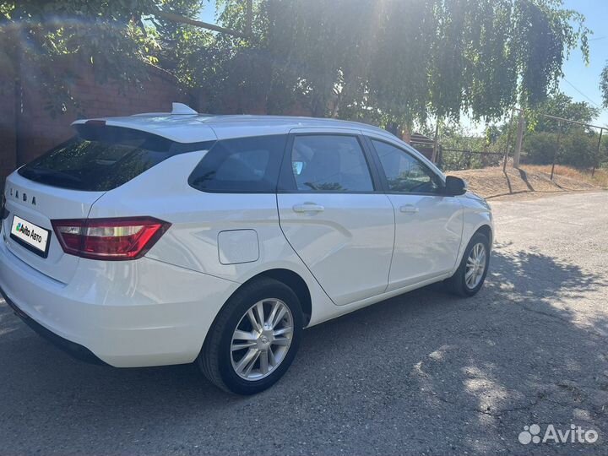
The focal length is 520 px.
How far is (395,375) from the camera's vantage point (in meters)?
3.67

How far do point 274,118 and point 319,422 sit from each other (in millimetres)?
2096

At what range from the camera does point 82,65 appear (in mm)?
8336

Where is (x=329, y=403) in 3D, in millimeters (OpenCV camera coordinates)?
(161, 1098, 3254)

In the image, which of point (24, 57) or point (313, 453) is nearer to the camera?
point (313, 453)

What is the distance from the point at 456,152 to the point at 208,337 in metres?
20.8

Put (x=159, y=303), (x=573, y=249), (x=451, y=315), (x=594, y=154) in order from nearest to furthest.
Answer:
(x=159, y=303) < (x=451, y=315) < (x=573, y=249) < (x=594, y=154)

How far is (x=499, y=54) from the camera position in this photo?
8.94m

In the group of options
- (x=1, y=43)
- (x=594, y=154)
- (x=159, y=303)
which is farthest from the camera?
(x=594, y=154)

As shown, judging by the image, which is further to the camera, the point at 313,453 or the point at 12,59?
the point at 12,59

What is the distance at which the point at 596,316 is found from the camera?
5195 mm

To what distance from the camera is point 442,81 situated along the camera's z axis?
8.70 metres

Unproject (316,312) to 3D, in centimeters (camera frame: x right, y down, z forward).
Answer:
(9, 59, 364)

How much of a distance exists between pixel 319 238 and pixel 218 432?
4.47 feet

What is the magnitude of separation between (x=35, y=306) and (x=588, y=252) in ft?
26.4

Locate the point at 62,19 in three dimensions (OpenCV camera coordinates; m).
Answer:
(-2.51, -2.16, 5.38)

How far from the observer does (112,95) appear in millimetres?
9016

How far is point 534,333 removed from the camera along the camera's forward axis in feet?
15.0

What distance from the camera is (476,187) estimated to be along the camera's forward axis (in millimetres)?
16125

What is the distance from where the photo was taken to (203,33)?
962 cm

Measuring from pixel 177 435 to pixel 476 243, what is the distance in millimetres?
3664

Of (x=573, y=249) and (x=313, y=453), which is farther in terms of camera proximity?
(x=573, y=249)

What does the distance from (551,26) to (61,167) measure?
8922 millimetres
